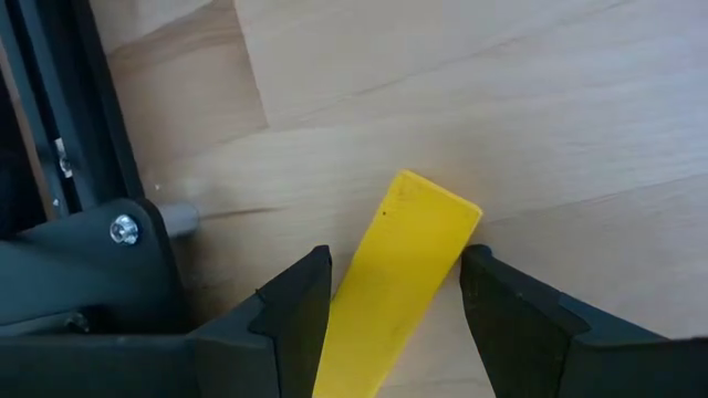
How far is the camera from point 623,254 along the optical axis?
8.7 cm

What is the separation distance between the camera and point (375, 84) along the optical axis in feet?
0.31

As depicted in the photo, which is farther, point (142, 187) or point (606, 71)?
point (142, 187)

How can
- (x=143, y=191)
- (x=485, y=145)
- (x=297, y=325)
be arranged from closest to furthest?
(x=297, y=325)
(x=485, y=145)
(x=143, y=191)

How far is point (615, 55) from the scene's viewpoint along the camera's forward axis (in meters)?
0.08

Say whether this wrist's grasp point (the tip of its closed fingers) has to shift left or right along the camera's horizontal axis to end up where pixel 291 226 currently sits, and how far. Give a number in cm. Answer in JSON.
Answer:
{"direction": "left", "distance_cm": 2.9}

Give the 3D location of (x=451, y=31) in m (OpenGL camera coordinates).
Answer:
(0.023, 0.042, -0.087)

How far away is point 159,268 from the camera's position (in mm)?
96

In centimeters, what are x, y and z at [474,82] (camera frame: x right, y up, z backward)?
(2.9, 2.9, -8.8)

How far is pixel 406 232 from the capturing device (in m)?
0.09

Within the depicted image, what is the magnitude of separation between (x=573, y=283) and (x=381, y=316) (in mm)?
50

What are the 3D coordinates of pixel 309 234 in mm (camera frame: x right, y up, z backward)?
(-14, -10, -104)

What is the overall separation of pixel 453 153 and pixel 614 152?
0.122ft

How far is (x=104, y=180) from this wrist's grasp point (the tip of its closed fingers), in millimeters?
92

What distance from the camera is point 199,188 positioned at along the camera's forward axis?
0.356 ft

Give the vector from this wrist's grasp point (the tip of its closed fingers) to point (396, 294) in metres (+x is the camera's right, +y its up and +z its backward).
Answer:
(0.001, -0.006, 0.013)

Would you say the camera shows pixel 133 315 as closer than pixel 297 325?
No

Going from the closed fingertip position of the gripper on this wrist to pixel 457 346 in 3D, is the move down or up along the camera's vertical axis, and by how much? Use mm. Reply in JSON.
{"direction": "down", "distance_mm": 22}

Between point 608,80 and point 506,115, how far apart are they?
0.02m

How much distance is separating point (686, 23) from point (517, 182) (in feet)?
0.16

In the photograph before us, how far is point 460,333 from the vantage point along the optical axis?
10.0 cm

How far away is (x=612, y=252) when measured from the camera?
0.09 metres

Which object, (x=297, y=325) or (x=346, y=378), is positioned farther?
(x=346, y=378)

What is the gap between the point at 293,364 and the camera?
68mm

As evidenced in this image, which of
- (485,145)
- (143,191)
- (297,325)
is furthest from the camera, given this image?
(143,191)

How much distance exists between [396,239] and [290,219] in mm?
32

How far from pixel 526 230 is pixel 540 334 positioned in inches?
1.40
